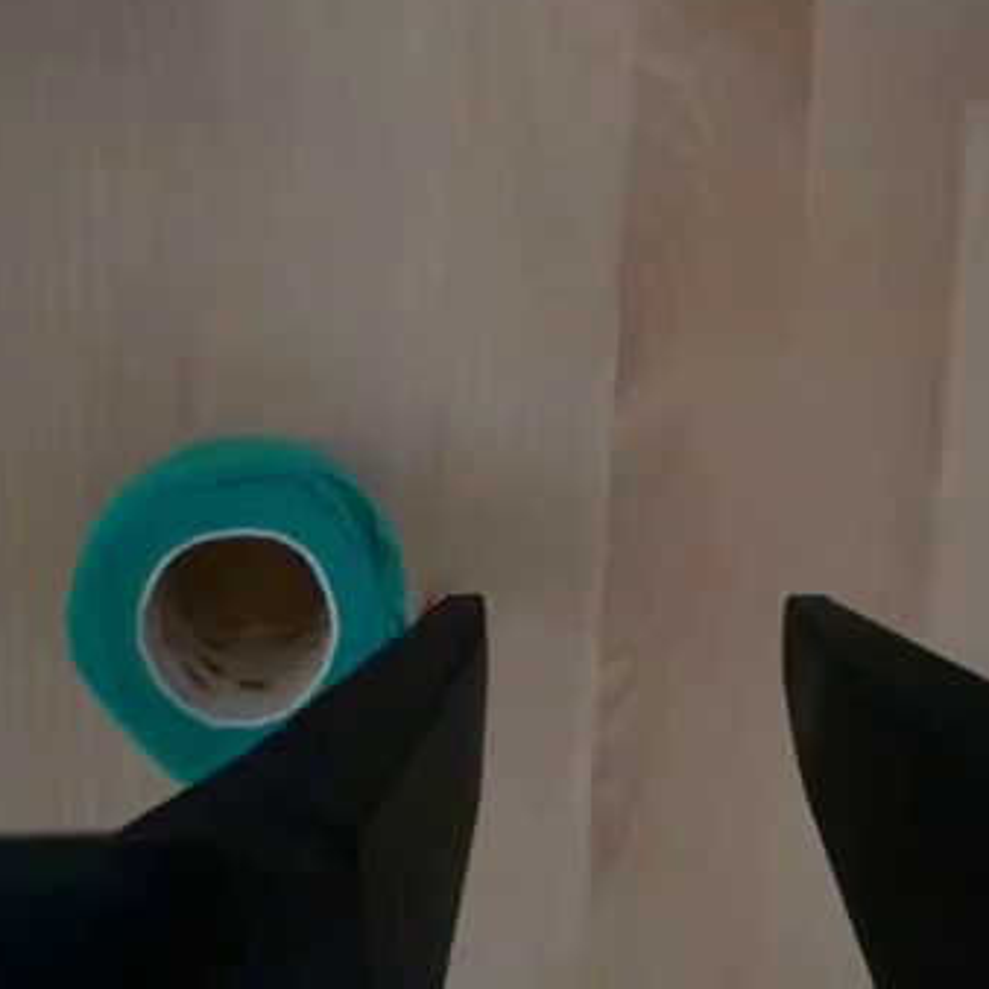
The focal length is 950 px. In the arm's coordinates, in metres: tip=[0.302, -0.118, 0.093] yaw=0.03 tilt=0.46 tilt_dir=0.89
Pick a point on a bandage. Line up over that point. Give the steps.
Bandage: at (232, 615)
Going straight down, the gripper lands at: (462, 560)
Offset right in the image ≈ -0.045 m
Offset up in the image ≈ -0.009 m
Image right, in the arm's axes = (cos(yaw), sin(yaw)) = (cos(0.03), sin(0.03)) = (1.000, 0.030)
Image up, in the arm's axes = (-sin(yaw), cos(yaw)) = (-0.030, 1.000)
Move = offset right * image right + offset up * image up = -0.045 * (1.000, 0.030) + (-0.009) * (-0.030, 1.000) = (-0.045, -0.010) m
Target = tip + move = (0.302, -0.118) + (-0.045, -0.010) = (0.257, -0.128) m
Length of the move = sqrt((-0.045)^2 + (-0.010)^2) = 0.046 m
Lined up to begin with (within 0.02 m)? 0.046 >= 0.02, so no
